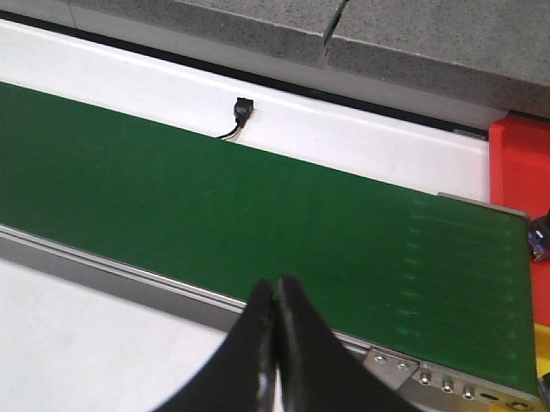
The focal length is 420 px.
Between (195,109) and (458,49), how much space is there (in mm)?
312

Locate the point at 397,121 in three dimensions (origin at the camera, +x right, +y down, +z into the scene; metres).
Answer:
(0.157, -0.094, 0.533)

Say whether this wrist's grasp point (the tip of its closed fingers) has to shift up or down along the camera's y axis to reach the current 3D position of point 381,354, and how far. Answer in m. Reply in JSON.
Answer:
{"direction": "down", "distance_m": 0.077}

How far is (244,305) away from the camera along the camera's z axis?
12.03 inches

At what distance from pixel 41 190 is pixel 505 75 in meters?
0.462

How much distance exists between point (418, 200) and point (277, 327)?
305 mm

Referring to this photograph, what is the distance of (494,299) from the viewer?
31.5 centimetres

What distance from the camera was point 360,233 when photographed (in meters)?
0.346

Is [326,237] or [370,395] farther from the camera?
[326,237]

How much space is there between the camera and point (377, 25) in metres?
0.494

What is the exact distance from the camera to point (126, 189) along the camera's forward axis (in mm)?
363

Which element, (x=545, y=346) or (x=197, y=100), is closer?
(x=545, y=346)

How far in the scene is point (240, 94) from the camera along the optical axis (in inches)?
21.76

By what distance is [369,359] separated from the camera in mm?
302

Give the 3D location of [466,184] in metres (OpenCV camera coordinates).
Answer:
(0.216, -0.014, 0.475)

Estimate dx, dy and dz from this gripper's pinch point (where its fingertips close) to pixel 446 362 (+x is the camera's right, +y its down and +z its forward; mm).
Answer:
(113, 79, 169)

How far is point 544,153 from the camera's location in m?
0.498

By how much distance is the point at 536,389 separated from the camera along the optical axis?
0.278 meters

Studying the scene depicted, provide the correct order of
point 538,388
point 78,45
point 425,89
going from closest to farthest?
1. point 538,388
2. point 425,89
3. point 78,45

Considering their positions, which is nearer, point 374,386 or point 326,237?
point 374,386

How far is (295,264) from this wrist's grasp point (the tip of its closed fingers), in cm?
21.0

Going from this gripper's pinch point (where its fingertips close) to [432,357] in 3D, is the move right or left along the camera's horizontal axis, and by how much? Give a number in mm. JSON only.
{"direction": "right", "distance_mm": 105}

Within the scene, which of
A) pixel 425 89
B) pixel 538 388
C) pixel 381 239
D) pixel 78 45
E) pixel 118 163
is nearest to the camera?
pixel 538 388

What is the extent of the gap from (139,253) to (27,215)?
101 millimetres

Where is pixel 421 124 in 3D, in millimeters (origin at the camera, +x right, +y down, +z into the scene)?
(187, -90, 533)

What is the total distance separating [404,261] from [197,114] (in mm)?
315

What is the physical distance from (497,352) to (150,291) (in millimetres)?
258
